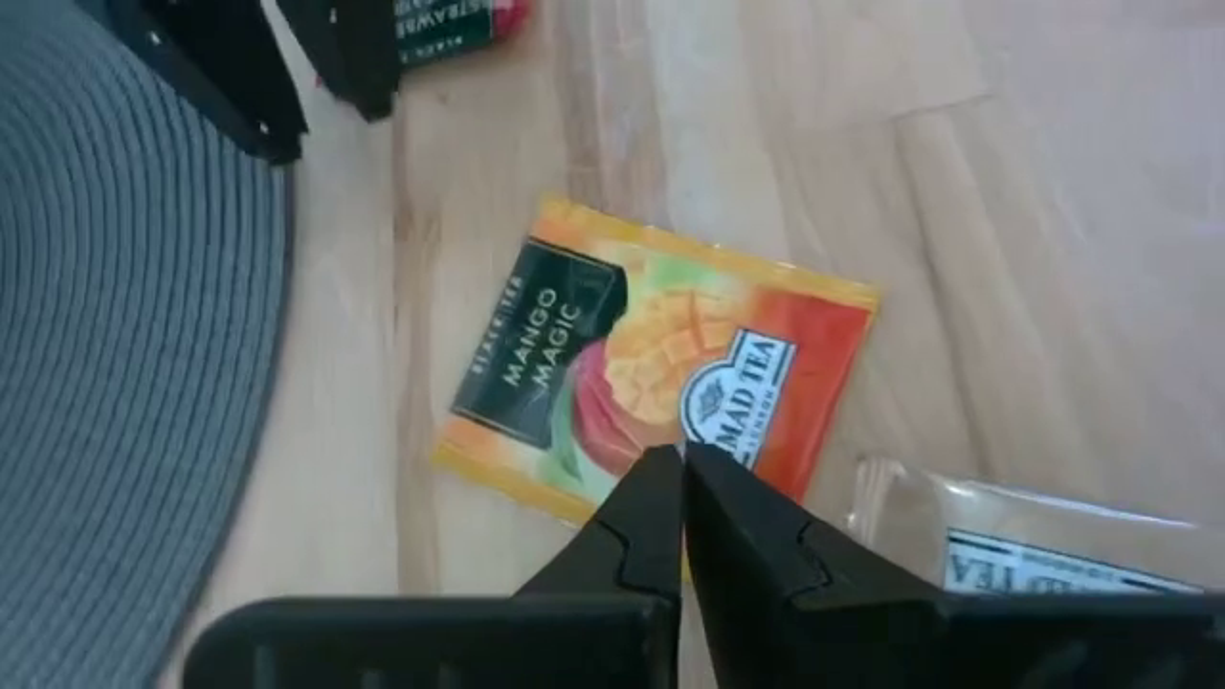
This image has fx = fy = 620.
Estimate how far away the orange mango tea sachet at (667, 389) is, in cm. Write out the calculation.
Real size ≈ 7.7 cm
Endpoints: (483, 337), (824, 433)
Size in pixels = √((824 - 483)² + (433 - 337)²) = 354 px
Distance = focal length · real size / size in pixels = 620 · 7.7 / 354 = 13.5 cm
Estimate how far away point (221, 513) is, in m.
0.148
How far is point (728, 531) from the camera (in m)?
0.079
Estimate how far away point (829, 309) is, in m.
0.125
